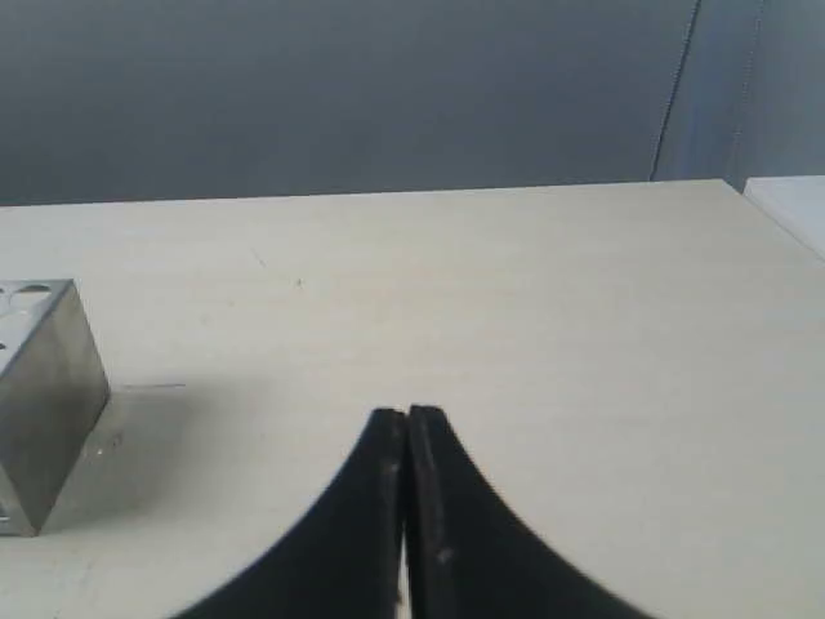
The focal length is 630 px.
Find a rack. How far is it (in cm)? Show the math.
Pixel: (45, 401)
Edges: (55, 280), (55, 504)
Apparent span = 504 - 280 = 224 px
True span ≈ 12.2 cm
Distance = focal length · true span / apparent span = 630 · 12.2 / 224 = 34.3 cm
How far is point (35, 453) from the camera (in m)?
0.324
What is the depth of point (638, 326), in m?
0.461
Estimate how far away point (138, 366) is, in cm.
43.5
